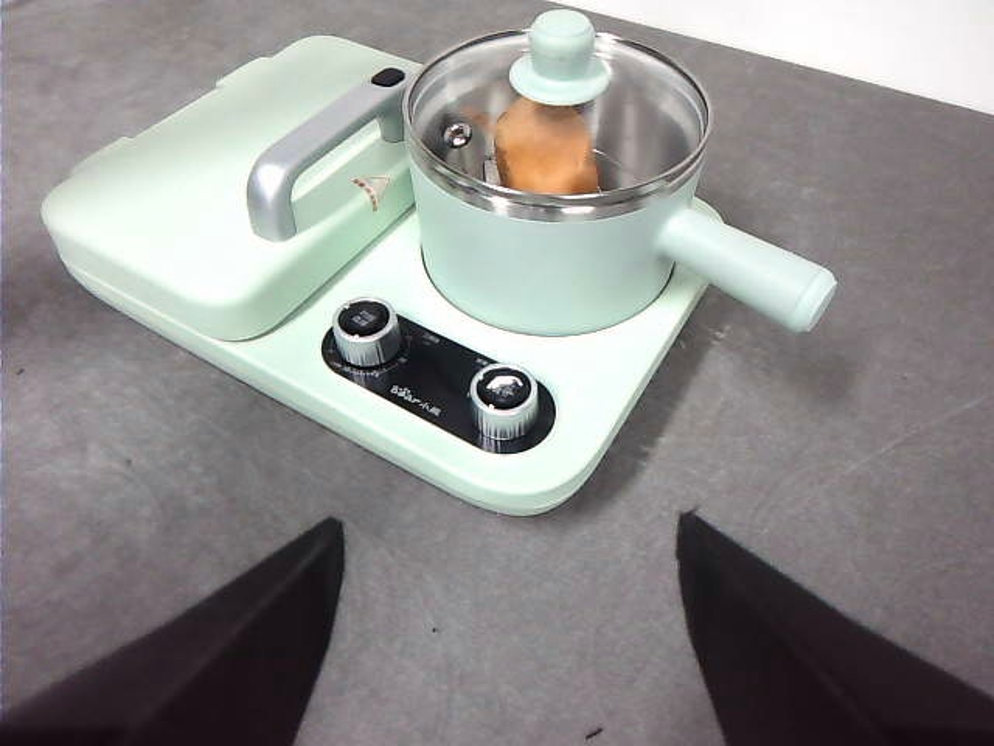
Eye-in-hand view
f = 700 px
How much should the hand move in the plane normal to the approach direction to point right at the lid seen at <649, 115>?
right 3.0 inches / up 2.5 inches
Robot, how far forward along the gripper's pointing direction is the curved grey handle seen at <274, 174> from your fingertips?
10.6 inches
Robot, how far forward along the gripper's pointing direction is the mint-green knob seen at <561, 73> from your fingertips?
10.2 inches
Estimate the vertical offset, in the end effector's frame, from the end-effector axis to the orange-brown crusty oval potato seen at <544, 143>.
up 2.0 inches
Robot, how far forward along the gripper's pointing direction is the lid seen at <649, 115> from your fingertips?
11.8 inches
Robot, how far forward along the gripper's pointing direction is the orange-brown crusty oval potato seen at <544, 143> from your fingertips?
10.5 inches
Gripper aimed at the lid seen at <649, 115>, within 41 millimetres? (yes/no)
no
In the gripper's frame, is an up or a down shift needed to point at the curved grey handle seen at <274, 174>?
up
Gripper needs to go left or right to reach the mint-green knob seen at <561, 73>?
right
